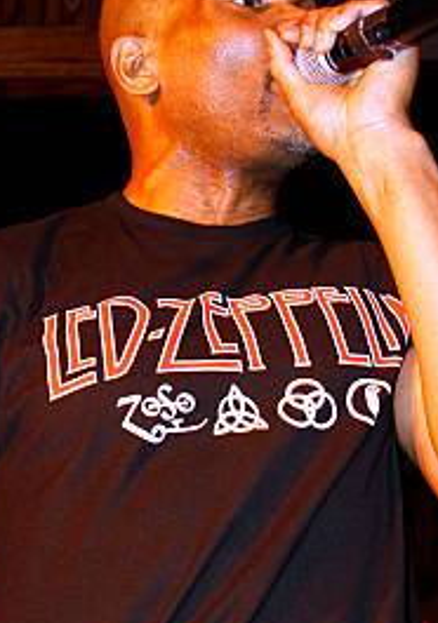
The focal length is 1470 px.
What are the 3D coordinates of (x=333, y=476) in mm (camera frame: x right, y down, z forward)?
(98, 140, 1249)

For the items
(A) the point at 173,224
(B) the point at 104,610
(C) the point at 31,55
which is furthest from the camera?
(C) the point at 31,55

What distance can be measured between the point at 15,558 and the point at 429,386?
378mm

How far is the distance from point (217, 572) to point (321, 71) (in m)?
0.48

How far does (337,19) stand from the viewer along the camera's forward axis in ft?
4.50

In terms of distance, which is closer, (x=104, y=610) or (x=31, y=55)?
(x=104, y=610)

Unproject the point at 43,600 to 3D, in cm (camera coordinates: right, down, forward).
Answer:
(-15, 24, 120)

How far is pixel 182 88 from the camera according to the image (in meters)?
1.54

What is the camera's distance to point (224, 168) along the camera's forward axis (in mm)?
1500

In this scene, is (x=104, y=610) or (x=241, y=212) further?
(x=241, y=212)

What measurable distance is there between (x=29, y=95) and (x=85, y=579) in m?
2.71

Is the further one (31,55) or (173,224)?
(31,55)

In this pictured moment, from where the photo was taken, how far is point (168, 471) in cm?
124

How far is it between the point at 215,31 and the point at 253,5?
0.18ft

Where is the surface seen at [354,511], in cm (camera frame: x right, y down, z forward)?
(12, 17, 125)

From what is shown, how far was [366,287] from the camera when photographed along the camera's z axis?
4.58 ft

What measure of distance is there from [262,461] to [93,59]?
8.44 feet

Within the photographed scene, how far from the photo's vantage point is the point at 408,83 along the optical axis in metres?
1.34

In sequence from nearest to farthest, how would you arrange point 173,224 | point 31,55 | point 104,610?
point 104,610 → point 173,224 → point 31,55

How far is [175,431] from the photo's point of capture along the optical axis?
1257mm

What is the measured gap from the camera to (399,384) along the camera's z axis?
4.35 feet

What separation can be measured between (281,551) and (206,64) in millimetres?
556

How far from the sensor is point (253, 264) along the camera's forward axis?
1.42m
